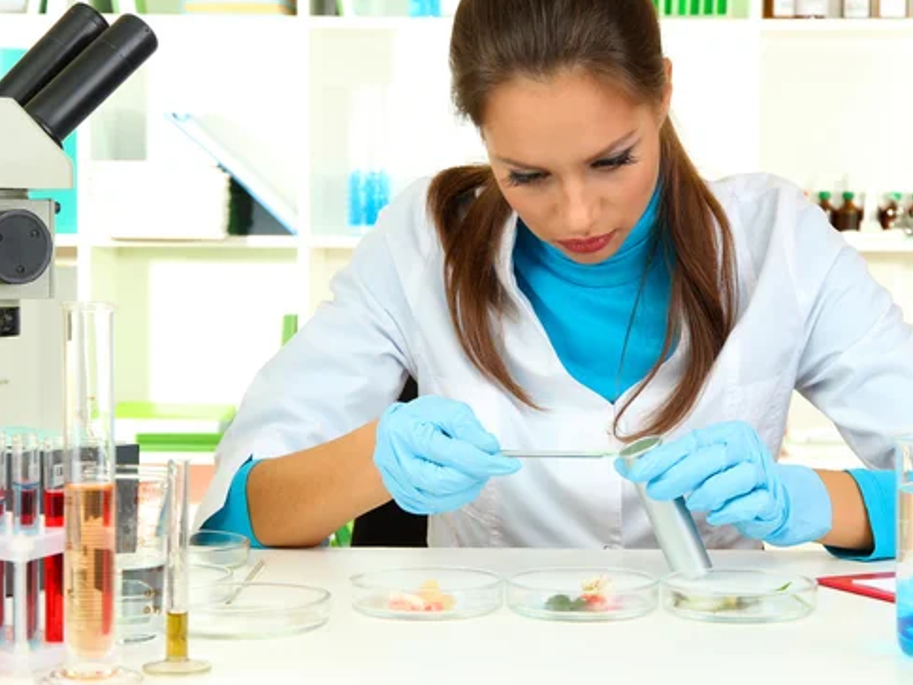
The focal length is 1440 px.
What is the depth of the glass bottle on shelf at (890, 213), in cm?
328.1
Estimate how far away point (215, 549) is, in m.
1.348
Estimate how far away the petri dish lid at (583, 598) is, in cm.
120.8
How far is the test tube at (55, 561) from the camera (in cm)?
103.9
